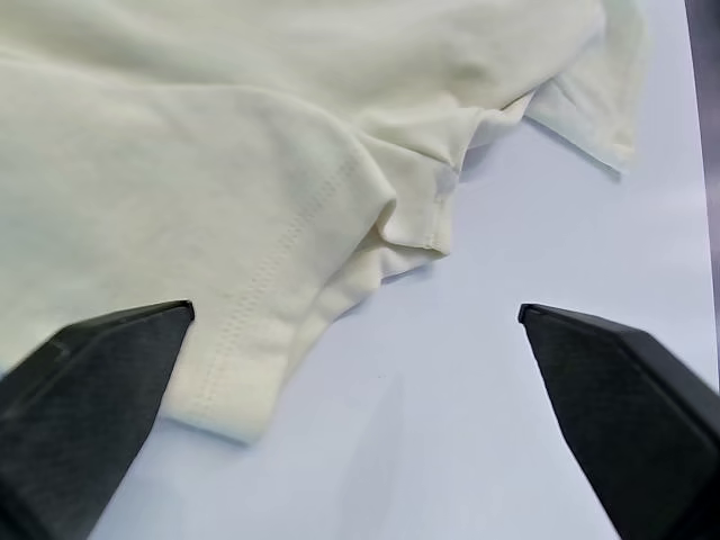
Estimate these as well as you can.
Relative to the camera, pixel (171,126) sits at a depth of 11cm.
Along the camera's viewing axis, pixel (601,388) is 7cm out.
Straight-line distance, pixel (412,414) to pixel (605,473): 8cm.
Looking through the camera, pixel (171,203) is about 11cm away.
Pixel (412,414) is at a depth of 14cm.
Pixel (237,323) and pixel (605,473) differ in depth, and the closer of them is pixel (605,473).
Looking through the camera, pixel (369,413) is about 13cm away.
